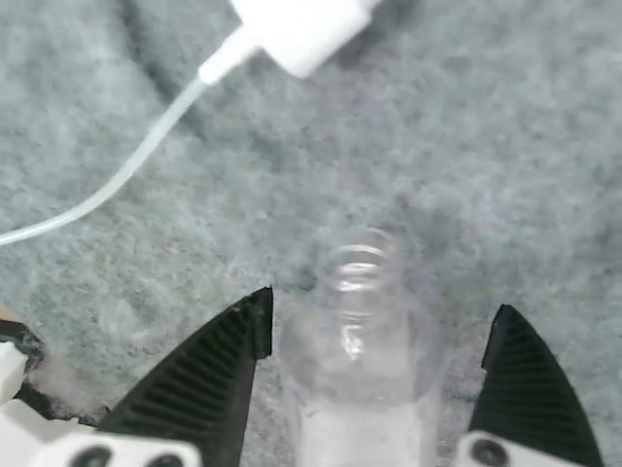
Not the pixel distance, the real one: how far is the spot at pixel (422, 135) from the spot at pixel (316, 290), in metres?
0.056 metres
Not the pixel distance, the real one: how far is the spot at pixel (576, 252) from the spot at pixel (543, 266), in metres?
0.008 metres
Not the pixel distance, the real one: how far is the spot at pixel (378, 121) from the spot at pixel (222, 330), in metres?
0.065 metres
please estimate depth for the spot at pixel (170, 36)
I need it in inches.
4.2 inches
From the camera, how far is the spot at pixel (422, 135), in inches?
4.2 inches
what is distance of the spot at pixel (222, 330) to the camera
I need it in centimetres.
11.0 centimetres
